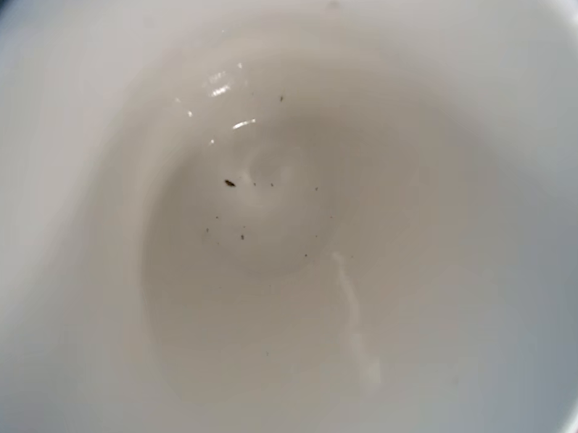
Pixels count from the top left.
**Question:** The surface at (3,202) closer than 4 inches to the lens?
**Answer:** yes

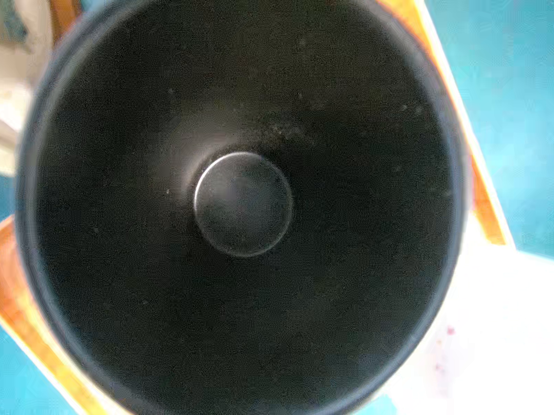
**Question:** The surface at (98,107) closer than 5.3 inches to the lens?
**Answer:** yes

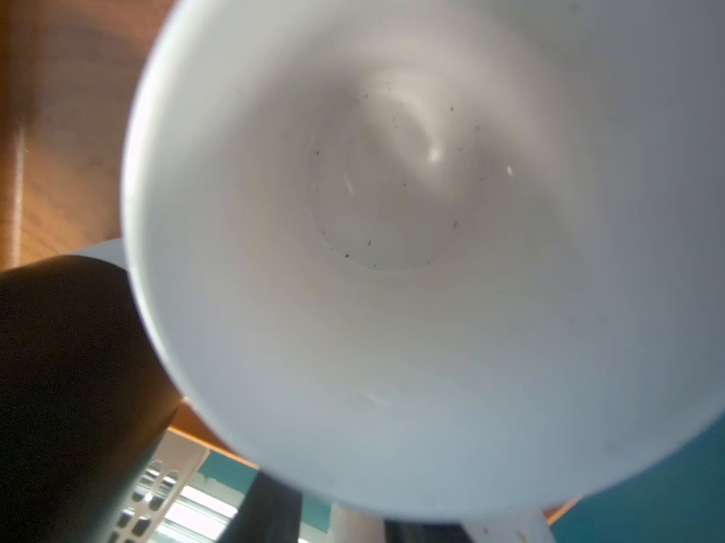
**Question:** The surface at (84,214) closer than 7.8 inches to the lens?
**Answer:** yes

